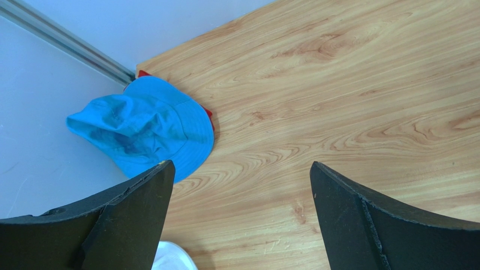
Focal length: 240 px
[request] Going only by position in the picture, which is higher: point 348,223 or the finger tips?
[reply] the finger tips
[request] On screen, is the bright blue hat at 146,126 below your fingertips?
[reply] no
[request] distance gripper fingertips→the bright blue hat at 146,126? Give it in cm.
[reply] 31.3
